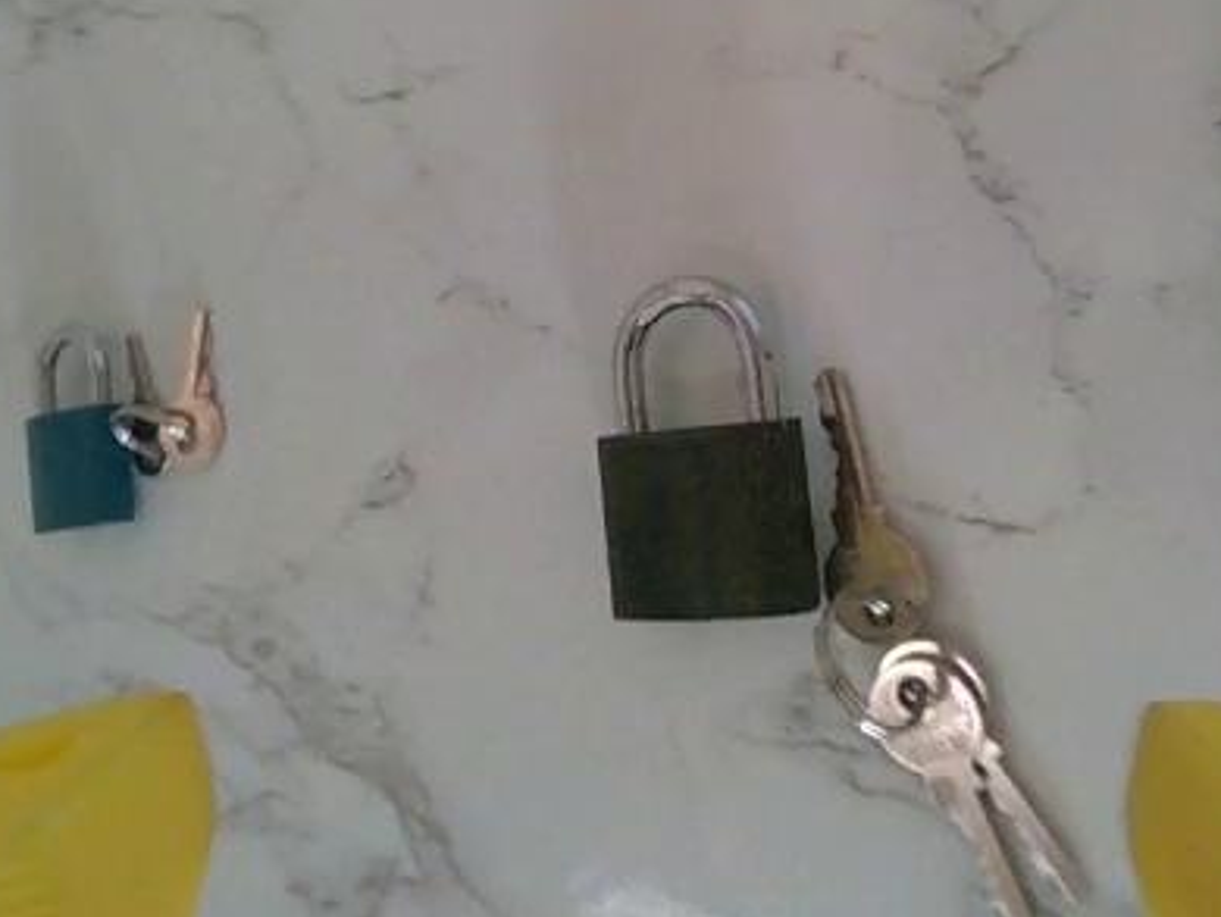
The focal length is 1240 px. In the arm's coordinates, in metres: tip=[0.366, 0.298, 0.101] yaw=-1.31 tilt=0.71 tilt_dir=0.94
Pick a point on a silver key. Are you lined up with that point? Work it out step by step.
Silver key: pixel (928, 696)
Spot straight below the gripper: (976, 603)
Error right in the image ≈ -0.007 m
Error up in the image ≈ -0.013 m
Image right, in the arm's axes = (cos(yaw), sin(yaw)) = (cos(-1.31), sin(-1.31)) = (0.258, -0.966)
Image up, in the arm's axes = (-sin(yaw), cos(yaw)) = (0.966, 0.258)
Move = error right · image right + error up · image up = -0.007 · (0.258, -0.966) + (-0.013) · (0.966, 0.258) = (-0.014, 0.003) m
Target = tip + move = (0.366, 0.298) + (-0.014, 0.003) = (0.352, 0.301) m
Length of the move = √((-0.014)² + 0.003²) = 0.014 m
Lined up (within 0.02 m)? 0.014 < 0.02, so yes
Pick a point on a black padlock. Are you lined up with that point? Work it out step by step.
Black padlock: pixel (705, 502)
Spot straight below the gripper: (976, 603)
Error right in the image ≈ -0.035 m
Error up in the image ≈ 0.013 m
Image right, in the arm's axes = (cos(yaw), sin(yaw)) = (cos(-1.31), sin(-1.31)) = (0.258, -0.966)
Image up, in the arm's axes = (-sin(yaw), cos(yaw)) = (0.966, 0.258)
Move = error right · image right + error up · image up = -0.035 · (0.258, -0.966) + 0.013 · (0.966, 0.258) = (0.004, 0.037) m
Target = tip + move = (0.366, 0.298) + (0.004, 0.037) = (0.370, 0.335) m
Length of the move = √(0.004² + 0.037²) = 0.037 m
Lined up (within 0.02 m)? 0.037 ≥ 0.02, so no
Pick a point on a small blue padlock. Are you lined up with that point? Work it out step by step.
Small blue padlock: pixel (79, 471)
Spot straight below the gripper: (976, 603)
Error right in the image ≈ -0.176 m
Error up in the image ≈ 0.014 m
Image right, in the arm's axes = (cos(yaw), sin(yaw)) = (cos(-1.31), sin(-1.31)) = (0.258, -0.966)
Image up, in the arm's axes = (-sin(yaw), cos(yaw)) = (0.966, 0.258)
Move = error right · image right + error up · image up = -0.176 · (0.258, -0.966) + 0.014 · (0.966, 0.258) = (-0.032, 0.174) m
Target = tip + move = (0.366, 0.298) + (-0.032, 0.174) = (0.334, 0.472) m
Length of the move = √((-0.032)² + 0.174²) = 0.177 m
Lined up (within 0.02 m)? 0.177 ≥ 0.02, so no
